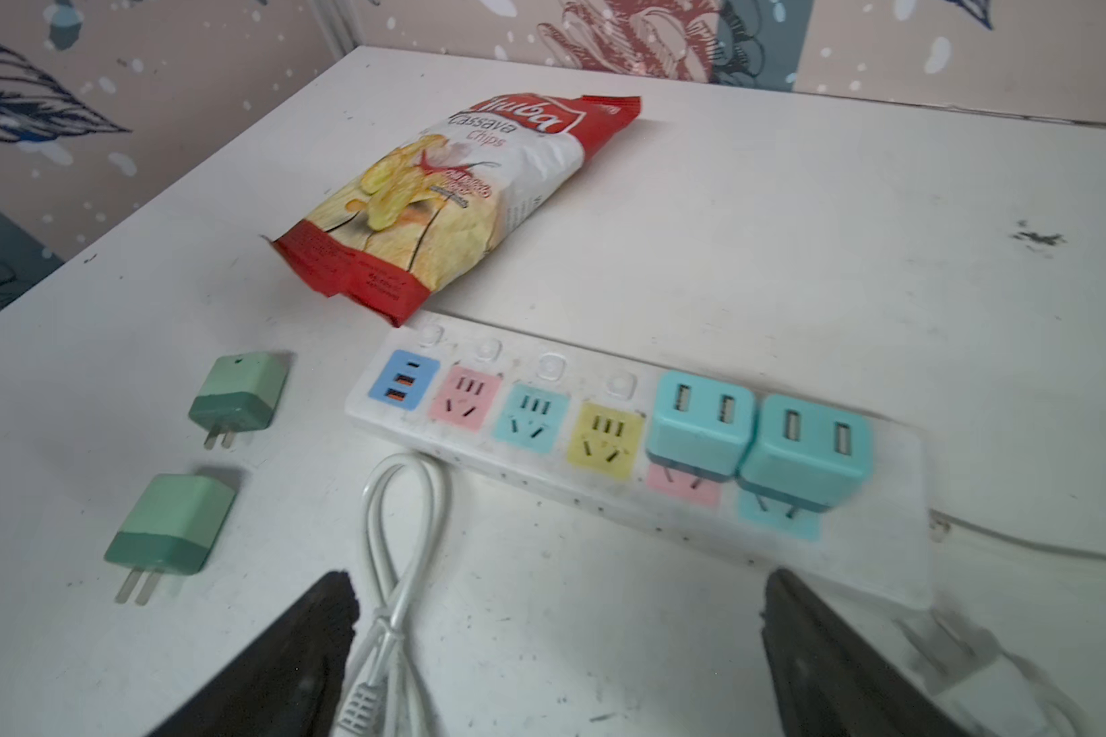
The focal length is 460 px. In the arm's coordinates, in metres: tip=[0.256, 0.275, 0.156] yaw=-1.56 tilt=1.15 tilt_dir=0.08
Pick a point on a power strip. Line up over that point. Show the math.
Power strip: pixel (476, 394)
Spot straight below the gripper: (605, 662)
Offset right in the image ~ -0.063 m
Offset up in the image ~ 0.118 m
Image right, in the arm's axes = (cos(yaw), sin(yaw)) = (cos(-1.56), sin(-1.56)) = (0.011, -1.000)
Image up, in the arm's axes = (-sin(yaw), cos(yaw)) = (1.000, 0.011)
Move = offset right * image right + offset up * image up = -0.063 * (0.011, -1.000) + 0.118 * (1.000, 0.011) = (0.117, 0.064) m
New position = tip + move = (0.256, 0.275) + (0.117, 0.064) = (0.373, 0.339) m
Distance to move = sqrt(0.117**2 + 0.064**2) = 0.133 m
Lined up to begin with (within 0.02 m)? 0.133 >= 0.02, so no
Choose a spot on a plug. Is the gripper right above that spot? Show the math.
Plug: pixel (166, 534)
Spot straight below the gripper: (605, 662)
Offset right in the image ~ -0.229 m
Offset up in the image ~ 0.055 m
Image right, in the arm's axes = (cos(yaw), sin(yaw)) = (cos(-1.56), sin(-1.56)) = (0.011, -1.000)
Image up, in the arm's axes = (-sin(yaw), cos(yaw)) = (1.000, 0.011)
Move = offset right * image right + offset up * image up = -0.229 * (0.011, -1.000) + 0.055 * (1.000, 0.011) = (0.052, 0.230) m
New position = tip + move = (0.256, 0.275) + (0.052, 0.230) = (0.308, 0.505) m
Distance to move = sqrt(0.052**2 + 0.230**2) = 0.236 m
Lined up (within 0.02 m)? 0.236 >= 0.02, so no
